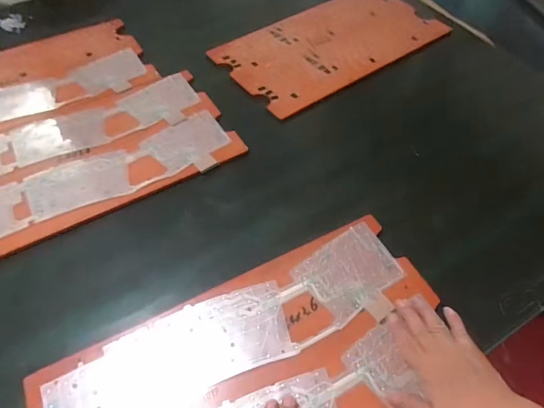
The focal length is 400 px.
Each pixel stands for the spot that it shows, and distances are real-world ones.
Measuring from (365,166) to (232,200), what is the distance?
21.0 centimetres

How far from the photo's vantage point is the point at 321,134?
638 millimetres

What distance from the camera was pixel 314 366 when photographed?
451mm

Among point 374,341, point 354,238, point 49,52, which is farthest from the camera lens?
point 49,52

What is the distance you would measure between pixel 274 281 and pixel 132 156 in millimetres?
323

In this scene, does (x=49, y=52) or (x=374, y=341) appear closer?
(x=374, y=341)

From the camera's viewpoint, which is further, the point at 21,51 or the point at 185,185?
the point at 21,51

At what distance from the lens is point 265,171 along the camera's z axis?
62.0 cm

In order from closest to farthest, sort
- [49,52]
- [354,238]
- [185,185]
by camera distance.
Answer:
1. [354,238]
2. [185,185]
3. [49,52]

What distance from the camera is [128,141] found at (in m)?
0.680

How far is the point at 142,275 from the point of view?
0.524 m

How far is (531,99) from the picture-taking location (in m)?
0.629

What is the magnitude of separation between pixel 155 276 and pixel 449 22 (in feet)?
2.565

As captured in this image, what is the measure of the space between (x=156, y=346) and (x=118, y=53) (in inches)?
23.77

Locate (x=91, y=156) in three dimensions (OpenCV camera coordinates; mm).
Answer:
(-288, -76, 663)

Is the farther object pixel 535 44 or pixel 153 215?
pixel 535 44

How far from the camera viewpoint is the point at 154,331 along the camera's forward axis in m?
0.483

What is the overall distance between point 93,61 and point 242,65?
29.5 cm

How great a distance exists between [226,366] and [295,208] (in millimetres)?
246

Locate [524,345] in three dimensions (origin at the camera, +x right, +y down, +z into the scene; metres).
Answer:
(0.485, 0.272, 0.730)

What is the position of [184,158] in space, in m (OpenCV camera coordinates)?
(-0.138, -0.072, 0.645)

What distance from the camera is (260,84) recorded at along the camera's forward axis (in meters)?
0.748

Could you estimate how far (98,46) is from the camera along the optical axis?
83.8 cm
